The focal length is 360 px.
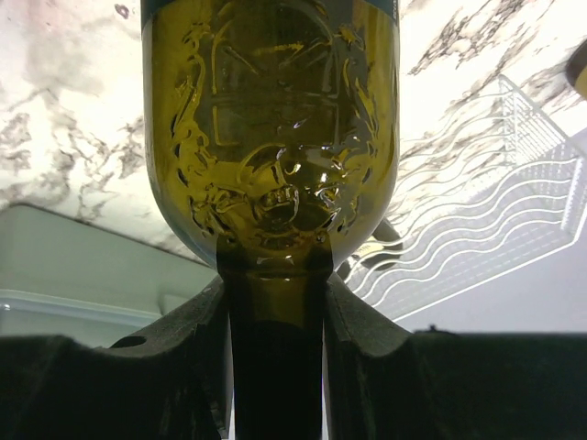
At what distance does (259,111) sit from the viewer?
0.254 feet

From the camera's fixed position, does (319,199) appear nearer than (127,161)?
Yes

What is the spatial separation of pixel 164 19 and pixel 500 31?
14.75 inches

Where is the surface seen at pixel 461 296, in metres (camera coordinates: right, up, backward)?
(0.281, -0.126, -0.607)

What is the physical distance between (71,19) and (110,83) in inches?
2.02

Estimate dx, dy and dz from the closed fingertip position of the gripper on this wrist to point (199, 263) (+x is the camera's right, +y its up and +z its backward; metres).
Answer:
(-0.140, -0.042, -0.393)

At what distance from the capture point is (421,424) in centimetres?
2.9

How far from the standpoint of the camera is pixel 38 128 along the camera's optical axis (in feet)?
0.982

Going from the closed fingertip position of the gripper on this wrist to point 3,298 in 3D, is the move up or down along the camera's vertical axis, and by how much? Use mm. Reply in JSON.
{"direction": "down", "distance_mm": 41}

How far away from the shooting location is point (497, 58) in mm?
371

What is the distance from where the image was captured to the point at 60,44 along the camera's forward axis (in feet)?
0.826

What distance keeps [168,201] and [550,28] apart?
43.8 centimetres

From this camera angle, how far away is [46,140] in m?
0.310

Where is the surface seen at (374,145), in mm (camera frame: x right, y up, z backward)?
(20, 19, -90)

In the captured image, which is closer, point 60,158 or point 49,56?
point 49,56

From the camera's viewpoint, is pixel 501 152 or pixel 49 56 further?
pixel 501 152

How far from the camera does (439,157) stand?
49.0 centimetres

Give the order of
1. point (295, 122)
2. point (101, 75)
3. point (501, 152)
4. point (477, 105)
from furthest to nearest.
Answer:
point (501, 152), point (477, 105), point (101, 75), point (295, 122)

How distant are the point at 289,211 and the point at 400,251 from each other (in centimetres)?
46.9

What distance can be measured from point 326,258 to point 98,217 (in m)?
0.390

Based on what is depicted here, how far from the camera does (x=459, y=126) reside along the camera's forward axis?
44.8cm

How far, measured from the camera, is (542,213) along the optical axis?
0.492 m

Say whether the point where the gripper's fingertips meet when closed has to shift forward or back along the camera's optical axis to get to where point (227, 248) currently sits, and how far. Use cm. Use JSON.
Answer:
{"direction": "back", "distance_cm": 6.0}

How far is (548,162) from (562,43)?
0.776 ft

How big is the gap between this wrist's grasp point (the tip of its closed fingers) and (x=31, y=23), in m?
0.245

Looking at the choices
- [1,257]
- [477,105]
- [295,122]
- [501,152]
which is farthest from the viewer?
[501,152]

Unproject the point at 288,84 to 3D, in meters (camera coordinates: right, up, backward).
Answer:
(-0.002, 0.029, -0.076)
